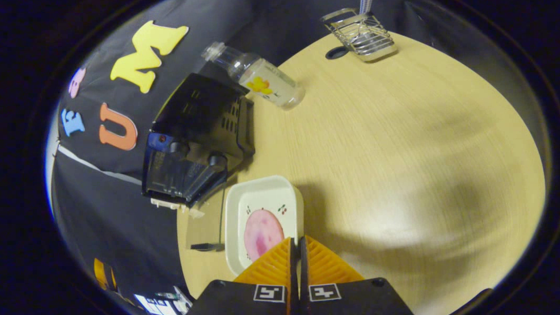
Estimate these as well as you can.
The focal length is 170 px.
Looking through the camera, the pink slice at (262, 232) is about 17.9 cm away.
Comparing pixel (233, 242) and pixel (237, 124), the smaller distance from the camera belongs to pixel (233, 242).
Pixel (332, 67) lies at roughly 26.7 cm from the camera.
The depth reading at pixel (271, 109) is 34.7 cm.
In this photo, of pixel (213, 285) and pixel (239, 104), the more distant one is pixel (239, 104).
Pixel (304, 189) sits 21.3 cm from the camera.
